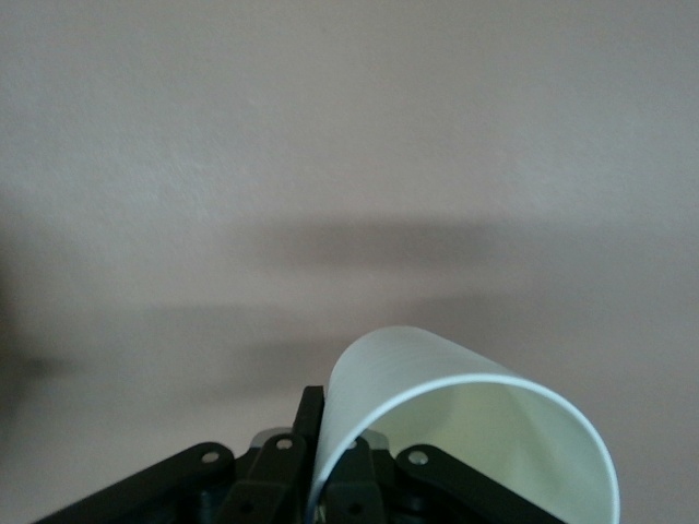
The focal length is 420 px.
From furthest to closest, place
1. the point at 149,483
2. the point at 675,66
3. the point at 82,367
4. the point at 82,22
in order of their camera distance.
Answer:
1. the point at 675,66
2. the point at 82,367
3. the point at 82,22
4. the point at 149,483

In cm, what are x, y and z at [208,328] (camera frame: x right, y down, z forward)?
(-8.8, 3.7, 25.6)

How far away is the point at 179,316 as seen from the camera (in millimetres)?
253

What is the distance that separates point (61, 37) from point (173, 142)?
0.250ft

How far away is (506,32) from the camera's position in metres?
0.256

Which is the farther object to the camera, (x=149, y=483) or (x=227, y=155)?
(x=227, y=155)

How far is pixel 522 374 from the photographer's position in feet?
0.945

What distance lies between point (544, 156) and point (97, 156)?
0.268 meters

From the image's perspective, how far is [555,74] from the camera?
0.866 ft

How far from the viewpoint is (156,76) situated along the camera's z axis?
234 millimetres

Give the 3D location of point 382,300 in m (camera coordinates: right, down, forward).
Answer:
(0.019, 0.021, 0.268)

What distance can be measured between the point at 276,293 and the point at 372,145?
4.19 inches

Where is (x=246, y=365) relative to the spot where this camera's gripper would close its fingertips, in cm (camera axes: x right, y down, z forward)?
(-5.6, -0.1, 9.7)

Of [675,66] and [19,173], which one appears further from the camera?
[675,66]

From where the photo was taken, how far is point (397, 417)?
0.632ft

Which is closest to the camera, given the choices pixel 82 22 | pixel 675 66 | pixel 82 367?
pixel 82 22

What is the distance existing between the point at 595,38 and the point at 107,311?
34.3cm

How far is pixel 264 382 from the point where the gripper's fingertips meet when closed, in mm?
110

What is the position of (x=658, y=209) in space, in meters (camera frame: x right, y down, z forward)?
(0.208, -0.039, 0.286)

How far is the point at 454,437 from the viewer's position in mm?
187

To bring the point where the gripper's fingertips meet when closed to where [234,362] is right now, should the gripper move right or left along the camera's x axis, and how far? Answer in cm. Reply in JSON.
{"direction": "left", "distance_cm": 6.3}

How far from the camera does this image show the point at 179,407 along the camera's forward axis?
0.259 m

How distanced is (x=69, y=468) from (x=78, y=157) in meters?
0.186

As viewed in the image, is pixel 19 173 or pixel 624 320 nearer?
pixel 19 173

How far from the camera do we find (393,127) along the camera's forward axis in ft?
0.836

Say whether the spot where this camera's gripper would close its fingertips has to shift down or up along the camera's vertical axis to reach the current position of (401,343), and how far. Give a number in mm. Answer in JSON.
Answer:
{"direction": "up", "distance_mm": 35}
